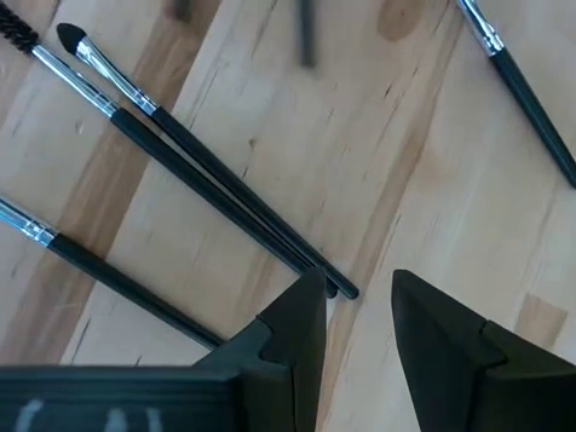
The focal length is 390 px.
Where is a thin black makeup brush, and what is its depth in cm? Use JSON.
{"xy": [79, 44], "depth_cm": 12.7}
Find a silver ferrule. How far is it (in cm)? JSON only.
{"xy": [70, 76], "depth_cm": 12.8}
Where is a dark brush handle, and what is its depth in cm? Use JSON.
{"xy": [506, 67], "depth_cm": 17.9}
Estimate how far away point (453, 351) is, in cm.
6.8
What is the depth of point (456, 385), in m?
0.07
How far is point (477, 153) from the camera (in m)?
0.18
